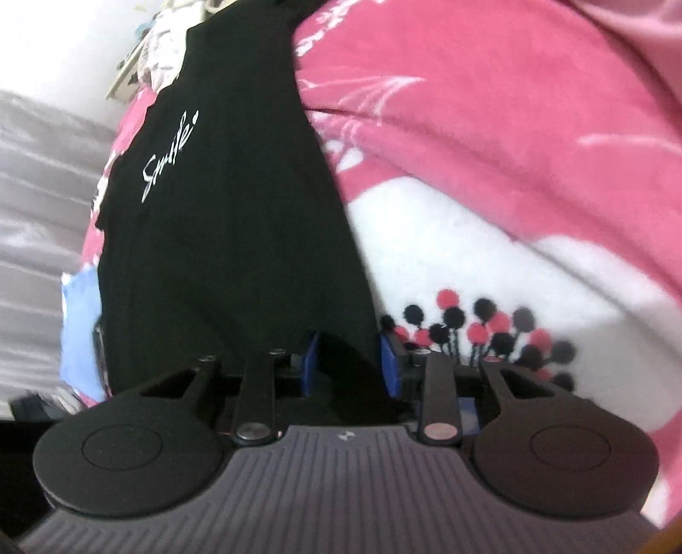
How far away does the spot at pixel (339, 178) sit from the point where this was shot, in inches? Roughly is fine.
8
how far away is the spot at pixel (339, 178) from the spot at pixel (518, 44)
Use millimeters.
141
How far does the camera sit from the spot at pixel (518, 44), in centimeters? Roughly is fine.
13
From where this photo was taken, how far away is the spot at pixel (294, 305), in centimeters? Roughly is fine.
17
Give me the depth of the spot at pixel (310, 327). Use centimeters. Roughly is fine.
16
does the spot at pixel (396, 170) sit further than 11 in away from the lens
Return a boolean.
false
